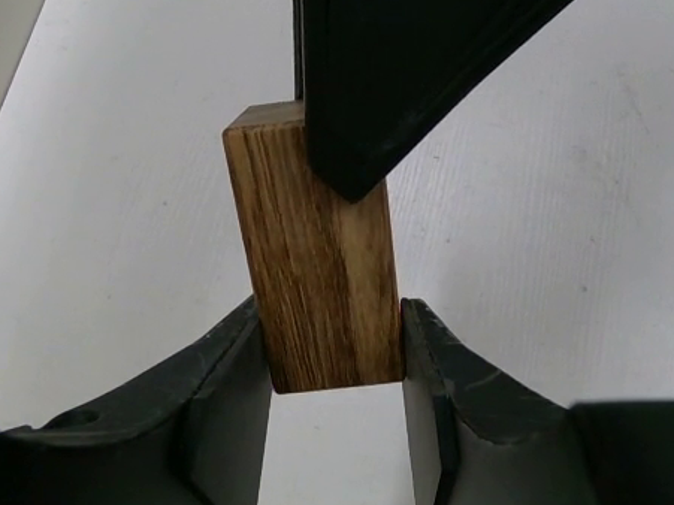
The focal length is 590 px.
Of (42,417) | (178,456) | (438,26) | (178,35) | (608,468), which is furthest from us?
(178,35)

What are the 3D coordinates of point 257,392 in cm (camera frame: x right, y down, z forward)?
(-1.6, 2.9, 12.1)

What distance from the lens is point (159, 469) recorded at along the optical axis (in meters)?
0.064

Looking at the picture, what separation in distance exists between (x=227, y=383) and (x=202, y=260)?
323 mm

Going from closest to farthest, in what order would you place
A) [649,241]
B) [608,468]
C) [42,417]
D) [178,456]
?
[608,468] → [178,456] → [649,241] → [42,417]

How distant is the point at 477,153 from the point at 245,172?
30.8 centimetres

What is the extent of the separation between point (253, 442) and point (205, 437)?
0.120 ft

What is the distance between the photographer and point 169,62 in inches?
17.78

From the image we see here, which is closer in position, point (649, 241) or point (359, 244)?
point (359, 244)

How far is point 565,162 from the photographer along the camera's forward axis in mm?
384

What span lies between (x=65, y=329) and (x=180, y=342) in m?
0.086

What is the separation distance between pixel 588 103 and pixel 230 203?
0.257m

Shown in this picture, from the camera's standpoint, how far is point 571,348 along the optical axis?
35.6cm

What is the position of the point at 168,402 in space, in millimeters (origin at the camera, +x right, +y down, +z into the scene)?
(-23, 21, 82)

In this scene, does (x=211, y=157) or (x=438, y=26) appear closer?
(x=438, y=26)

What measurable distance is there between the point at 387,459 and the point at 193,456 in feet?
1.000

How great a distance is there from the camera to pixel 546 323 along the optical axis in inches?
14.25

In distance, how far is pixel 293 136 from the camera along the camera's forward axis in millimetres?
112

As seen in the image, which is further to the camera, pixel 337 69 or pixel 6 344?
pixel 6 344

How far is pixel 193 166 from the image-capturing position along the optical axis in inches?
16.81

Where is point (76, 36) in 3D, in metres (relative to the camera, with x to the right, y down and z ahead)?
(-0.208, -0.173, 0.470)

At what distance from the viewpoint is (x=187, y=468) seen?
7.4 cm

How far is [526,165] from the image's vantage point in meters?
0.388
